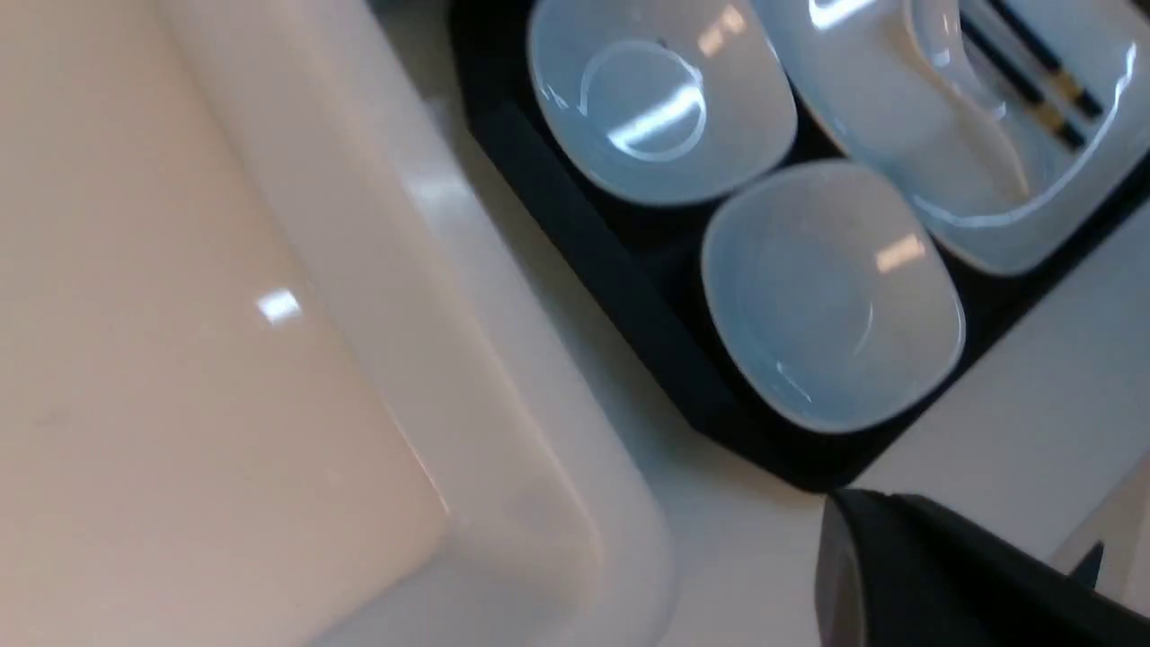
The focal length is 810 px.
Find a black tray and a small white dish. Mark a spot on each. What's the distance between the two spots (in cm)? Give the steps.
Black tray: at (629, 245), depth ≈ 36.5 cm
Small white dish: at (832, 297), depth ≈ 38.6 cm
Difference in the image plane ≈ 10.0 cm
Depth difference = 38.6 - 36.5 = 2.1 cm
Straight-line distance = √(difference in the image plane² + depth difference²) = √(10.0² + 2.1²) = 10.2 cm
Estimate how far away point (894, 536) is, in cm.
9.9
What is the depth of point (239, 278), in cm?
32.0
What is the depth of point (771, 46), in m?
0.387
